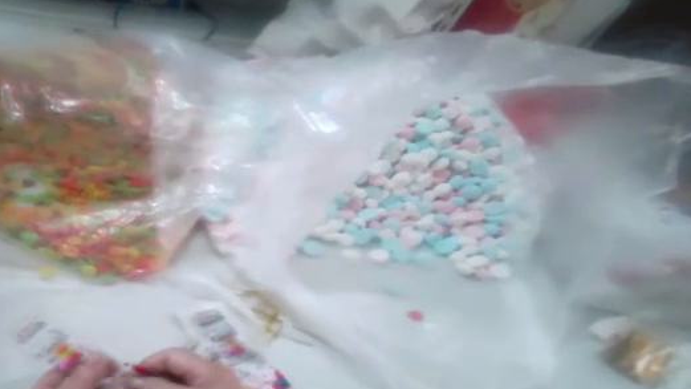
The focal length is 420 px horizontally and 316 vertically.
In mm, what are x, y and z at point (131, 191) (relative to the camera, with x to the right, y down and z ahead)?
(-287, -16, 551)

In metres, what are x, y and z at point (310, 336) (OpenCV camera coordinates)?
(-0.032, 0.212, 0.477)

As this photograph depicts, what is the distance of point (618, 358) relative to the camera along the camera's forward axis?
2.112 feet

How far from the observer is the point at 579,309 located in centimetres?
67.3

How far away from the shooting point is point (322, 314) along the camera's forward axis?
51.2 cm

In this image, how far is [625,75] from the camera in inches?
20.91

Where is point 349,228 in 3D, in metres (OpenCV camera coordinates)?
(0.006, 0.066, 0.664)

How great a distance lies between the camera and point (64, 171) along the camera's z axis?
0.539 meters

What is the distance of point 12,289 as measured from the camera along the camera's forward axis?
36.0 cm

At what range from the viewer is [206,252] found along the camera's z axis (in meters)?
0.513

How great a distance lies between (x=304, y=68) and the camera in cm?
73.6

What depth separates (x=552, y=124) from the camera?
0.820 metres

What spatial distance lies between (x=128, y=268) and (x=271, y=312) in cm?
18.3
